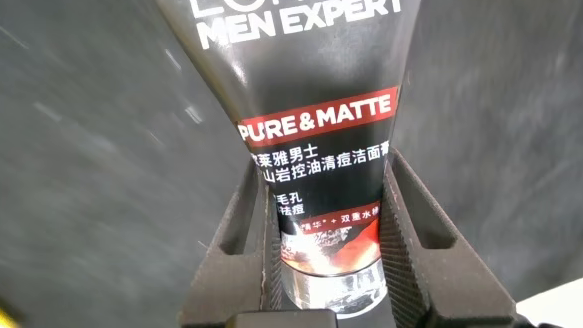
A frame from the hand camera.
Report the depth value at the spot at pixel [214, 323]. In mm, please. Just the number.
66
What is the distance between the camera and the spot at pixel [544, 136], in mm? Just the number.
351
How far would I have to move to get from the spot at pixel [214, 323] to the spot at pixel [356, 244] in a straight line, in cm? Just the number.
5.5
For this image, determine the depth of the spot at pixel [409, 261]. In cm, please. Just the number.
7.8
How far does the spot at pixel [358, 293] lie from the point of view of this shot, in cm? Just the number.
11.7
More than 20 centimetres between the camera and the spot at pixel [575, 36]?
yes
